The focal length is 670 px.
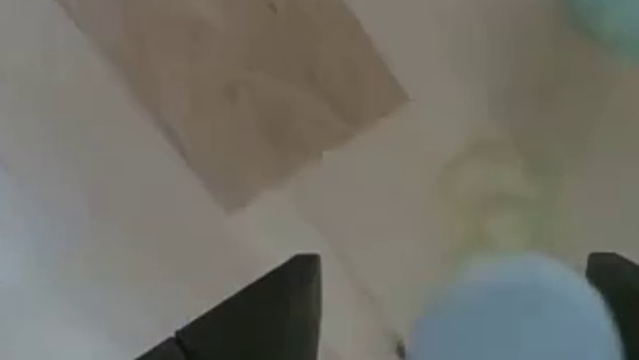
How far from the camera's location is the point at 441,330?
81 mm

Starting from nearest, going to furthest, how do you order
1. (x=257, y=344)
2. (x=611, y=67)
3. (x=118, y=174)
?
(x=257, y=344) → (x=611, y=67) → (x=118, y=174)

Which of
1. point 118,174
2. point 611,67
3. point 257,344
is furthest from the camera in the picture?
point 118,174

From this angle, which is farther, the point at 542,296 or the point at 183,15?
the point at 183,15

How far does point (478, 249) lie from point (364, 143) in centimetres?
3.4

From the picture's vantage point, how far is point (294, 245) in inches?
5.84

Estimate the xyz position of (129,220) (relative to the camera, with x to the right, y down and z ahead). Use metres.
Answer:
(-0.040, 0.009, 0.150)

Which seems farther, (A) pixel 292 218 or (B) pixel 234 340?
(A) pixel 292 218

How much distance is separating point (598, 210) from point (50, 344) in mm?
128

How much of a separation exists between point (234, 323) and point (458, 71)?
0.240 ft

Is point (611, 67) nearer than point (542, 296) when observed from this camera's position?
No

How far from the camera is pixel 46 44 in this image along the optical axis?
0.454 ft

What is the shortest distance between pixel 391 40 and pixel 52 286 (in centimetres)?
9.4

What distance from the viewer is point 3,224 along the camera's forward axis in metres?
0.154

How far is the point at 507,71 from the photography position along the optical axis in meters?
0.129

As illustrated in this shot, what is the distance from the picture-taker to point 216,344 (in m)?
0.075

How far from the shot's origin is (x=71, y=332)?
162mm

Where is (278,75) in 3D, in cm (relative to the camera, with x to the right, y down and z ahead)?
(-0.8, -2.1, 13.5)

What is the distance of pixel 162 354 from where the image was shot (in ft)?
0.239

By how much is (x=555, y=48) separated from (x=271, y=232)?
7.0cm

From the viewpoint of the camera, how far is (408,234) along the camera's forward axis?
144mm

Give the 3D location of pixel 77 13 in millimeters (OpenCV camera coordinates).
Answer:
(-47, -32, 135)

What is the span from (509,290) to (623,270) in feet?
0.088
